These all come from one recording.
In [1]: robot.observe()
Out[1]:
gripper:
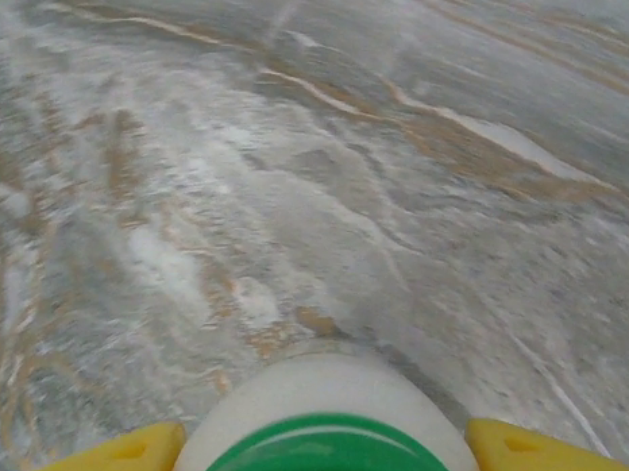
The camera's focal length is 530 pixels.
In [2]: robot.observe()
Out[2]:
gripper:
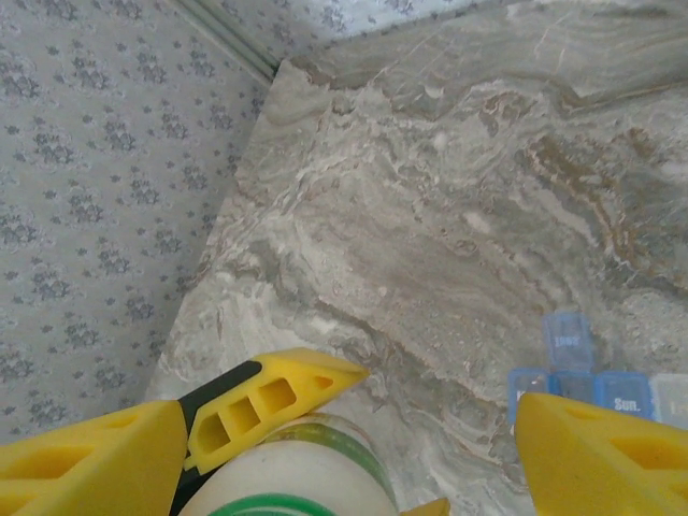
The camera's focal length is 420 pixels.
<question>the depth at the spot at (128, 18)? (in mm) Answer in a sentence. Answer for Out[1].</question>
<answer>In camera coordinates, the spot at (128, 18) has a depth of 187 mm.</answer>
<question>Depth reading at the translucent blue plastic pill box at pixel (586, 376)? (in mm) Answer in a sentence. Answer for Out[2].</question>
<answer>By my estimate, the translucent blue plastic pill box at pixel (586, 376) is 283 mm from the camera.</answer>
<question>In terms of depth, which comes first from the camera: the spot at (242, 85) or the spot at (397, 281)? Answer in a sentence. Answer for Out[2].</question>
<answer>Looking at the spot at (242, 85) and the spot at (397, 281), the camera sits closer to the spot at (397, 281).</answer>
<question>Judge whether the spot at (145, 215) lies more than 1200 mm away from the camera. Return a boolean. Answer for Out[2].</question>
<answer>False</answer>
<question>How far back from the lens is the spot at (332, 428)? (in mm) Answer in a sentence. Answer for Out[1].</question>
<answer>The estimated depth of the spot at (332, 428) from the camera is 66 mm.</answer>
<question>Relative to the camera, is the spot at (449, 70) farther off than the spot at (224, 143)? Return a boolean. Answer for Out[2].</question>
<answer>False</answer>
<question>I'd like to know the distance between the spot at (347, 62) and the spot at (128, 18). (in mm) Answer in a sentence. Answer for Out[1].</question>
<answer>As the crow flies, the spot at (347, 62) to the spot at (128, 18) is 80 mm.</answer>
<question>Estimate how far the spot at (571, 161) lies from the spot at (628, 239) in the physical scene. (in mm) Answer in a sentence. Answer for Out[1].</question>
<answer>The spot at (571, 161) lies at a distance from the spot at (628, 239) of about 29 mm.</answer>
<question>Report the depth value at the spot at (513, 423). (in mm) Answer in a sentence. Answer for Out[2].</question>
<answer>The spot at (513, 423) lies at roughly 315 mm from the camera.</answer>
